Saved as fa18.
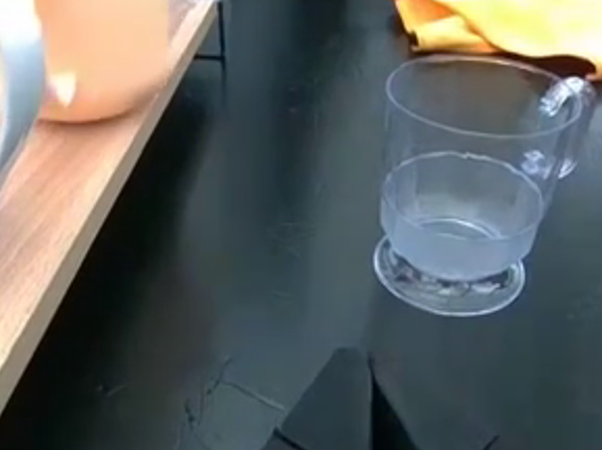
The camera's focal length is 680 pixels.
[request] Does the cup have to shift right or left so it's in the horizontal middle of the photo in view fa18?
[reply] left
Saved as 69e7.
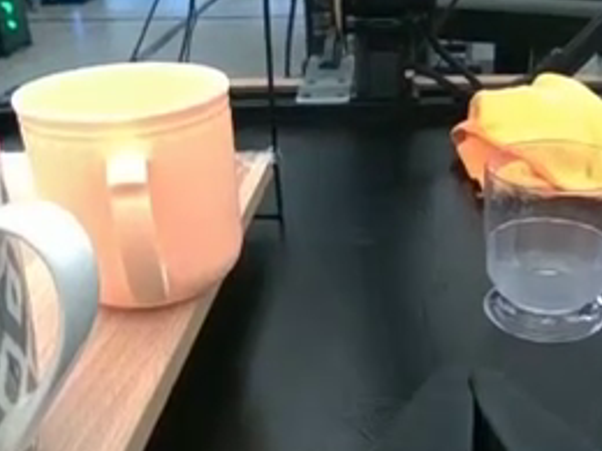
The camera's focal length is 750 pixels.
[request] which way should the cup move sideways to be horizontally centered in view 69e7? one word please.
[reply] left
